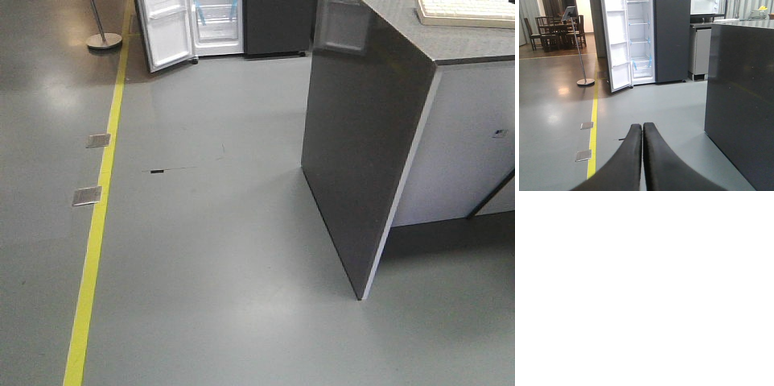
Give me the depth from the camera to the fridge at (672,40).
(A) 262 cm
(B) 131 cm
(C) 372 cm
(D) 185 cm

A

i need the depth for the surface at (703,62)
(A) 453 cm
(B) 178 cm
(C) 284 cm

C

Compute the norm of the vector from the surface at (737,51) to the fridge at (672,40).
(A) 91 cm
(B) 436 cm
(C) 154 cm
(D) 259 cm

C

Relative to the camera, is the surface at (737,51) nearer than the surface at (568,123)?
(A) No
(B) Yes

B

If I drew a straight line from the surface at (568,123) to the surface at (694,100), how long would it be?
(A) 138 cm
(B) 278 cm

A

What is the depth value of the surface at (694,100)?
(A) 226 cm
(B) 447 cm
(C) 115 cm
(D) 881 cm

A

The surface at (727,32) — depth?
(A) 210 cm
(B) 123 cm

B

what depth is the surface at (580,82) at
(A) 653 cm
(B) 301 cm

B

